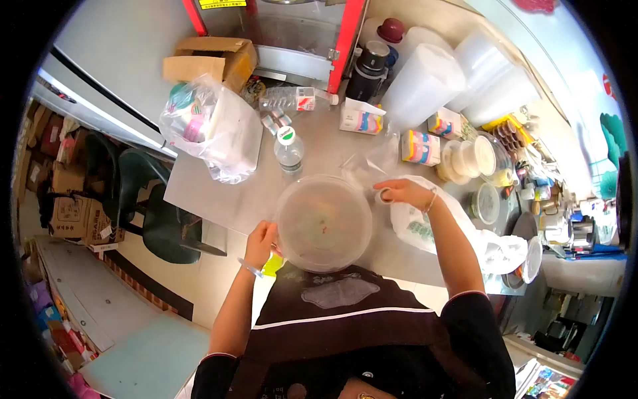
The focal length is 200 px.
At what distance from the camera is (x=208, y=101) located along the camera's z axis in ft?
1.350

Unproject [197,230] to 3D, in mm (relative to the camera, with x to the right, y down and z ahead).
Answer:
(-544, 125, 776)

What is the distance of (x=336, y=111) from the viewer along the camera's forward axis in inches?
23.12

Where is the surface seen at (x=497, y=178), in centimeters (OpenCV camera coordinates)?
(74.4, -9.7, 61.5)

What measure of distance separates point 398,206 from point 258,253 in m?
0.359

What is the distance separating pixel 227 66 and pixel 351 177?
0.436m

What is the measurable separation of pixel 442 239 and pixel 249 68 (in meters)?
0.619

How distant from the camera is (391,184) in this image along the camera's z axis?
0.461m

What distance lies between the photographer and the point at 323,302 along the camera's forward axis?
0.870 ft

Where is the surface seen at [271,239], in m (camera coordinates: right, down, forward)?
(-0.111, 0.083, 0.440)

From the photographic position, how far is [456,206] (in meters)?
0.500

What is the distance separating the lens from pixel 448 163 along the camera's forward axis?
0.534 metres

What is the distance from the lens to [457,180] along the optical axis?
54.3 centimetres

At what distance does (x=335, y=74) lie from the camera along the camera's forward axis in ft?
1.544

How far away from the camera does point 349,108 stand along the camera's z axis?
512mm
